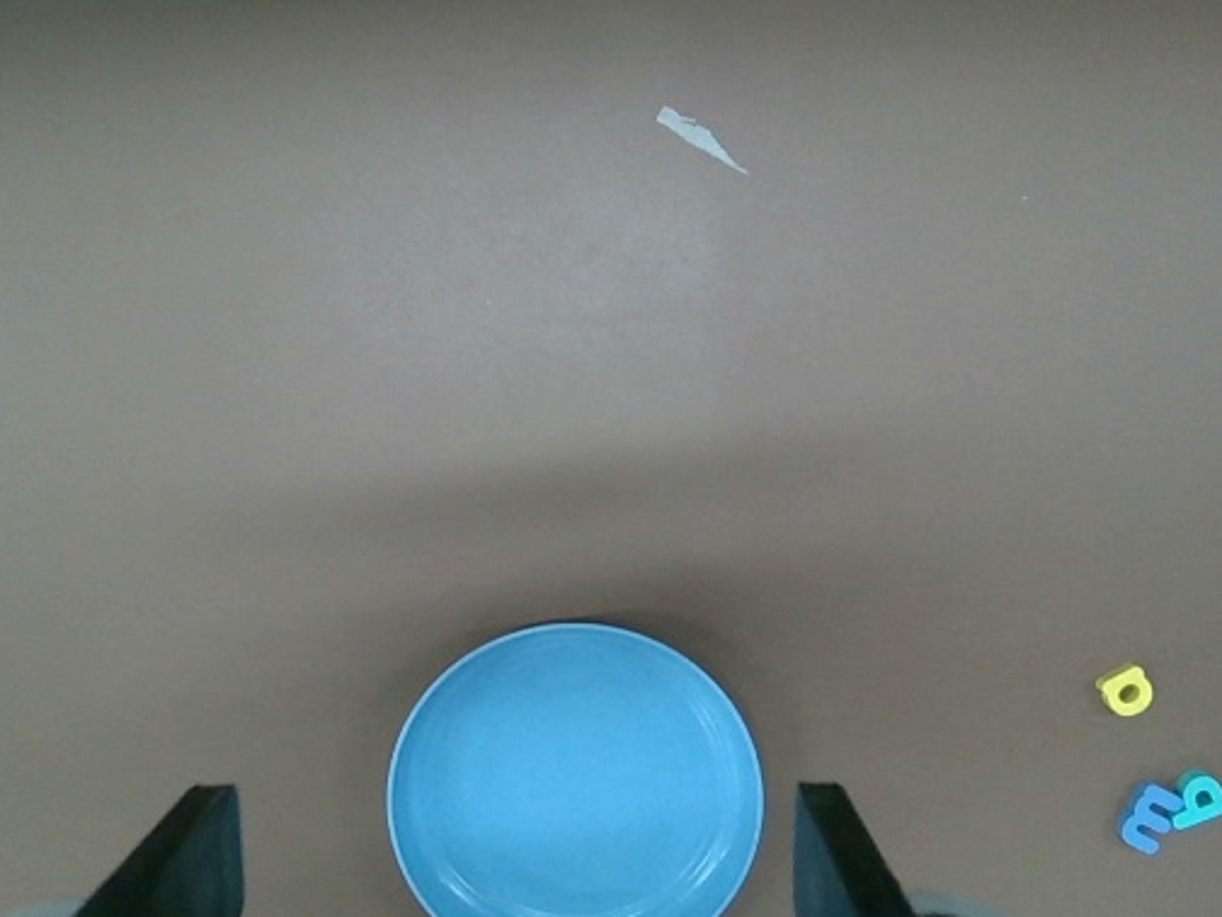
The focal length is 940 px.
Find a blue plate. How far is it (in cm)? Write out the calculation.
Position in the image: (575, 772)
Endpoints: (389, 801), (762, 801)
Apparent size = 762 - 389 = 373 px
Real size ≈ 19.9 cm
Depth = focal length * real size / apparent size = 940 * 19.9 / 373 = 50.2 cm
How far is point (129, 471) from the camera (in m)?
0.505
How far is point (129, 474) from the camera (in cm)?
50.5
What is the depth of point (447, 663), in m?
0.515
